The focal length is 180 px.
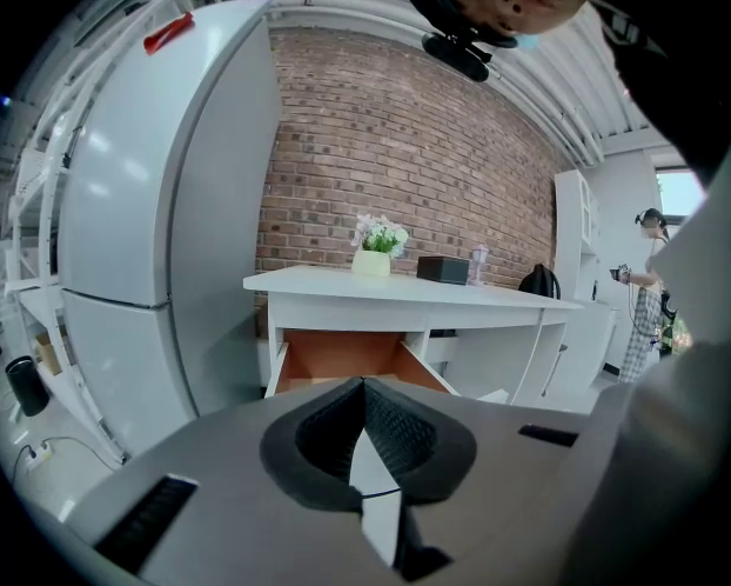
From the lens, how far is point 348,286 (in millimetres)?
294

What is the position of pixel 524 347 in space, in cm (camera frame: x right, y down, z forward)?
(64.9, 22.5, 57.0)

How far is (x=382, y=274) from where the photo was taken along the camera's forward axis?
22.16 inches

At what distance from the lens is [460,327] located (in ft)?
1.328

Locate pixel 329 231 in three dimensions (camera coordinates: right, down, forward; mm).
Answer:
(-170, -293, 811)

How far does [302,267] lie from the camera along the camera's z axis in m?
0.646

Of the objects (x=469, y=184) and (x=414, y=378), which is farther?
(x=469, y=184)

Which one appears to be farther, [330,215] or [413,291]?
[330,215]

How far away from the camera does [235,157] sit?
0.381m

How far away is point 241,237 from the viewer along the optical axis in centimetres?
54.9

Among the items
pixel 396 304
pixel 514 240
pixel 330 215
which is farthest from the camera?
pixel 514 240

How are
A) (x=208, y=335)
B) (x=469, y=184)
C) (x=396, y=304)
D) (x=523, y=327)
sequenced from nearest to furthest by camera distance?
(x=396, y=304) < (x=208, y=335) < (x=523, y=327) < (x=469, y=184)

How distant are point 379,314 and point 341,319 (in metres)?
0.073

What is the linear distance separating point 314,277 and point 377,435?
0.329m

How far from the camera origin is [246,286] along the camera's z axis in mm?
233

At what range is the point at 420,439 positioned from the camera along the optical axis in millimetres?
61

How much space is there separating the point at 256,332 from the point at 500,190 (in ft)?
5.786

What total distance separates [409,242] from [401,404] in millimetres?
914

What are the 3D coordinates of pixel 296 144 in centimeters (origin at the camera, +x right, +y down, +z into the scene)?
(-33.8, -72.7, 69.2)

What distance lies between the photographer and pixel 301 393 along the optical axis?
3.30 inches

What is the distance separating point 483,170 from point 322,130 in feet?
3.392

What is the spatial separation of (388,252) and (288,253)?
50.3 cm

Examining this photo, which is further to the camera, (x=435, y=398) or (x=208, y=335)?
(x=208, y=335)
